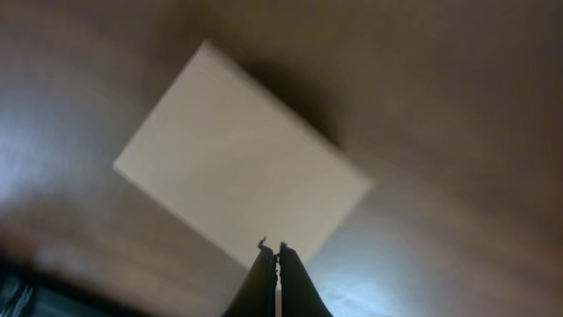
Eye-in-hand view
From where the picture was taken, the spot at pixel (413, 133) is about 38 cm away.
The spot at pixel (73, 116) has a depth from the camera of 36 cm.
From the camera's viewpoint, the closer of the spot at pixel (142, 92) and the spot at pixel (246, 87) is the spot at pixel (246, 87).
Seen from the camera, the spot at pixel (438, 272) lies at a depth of 39 cm.
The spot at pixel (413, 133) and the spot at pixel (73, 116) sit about 44 cm from each other.
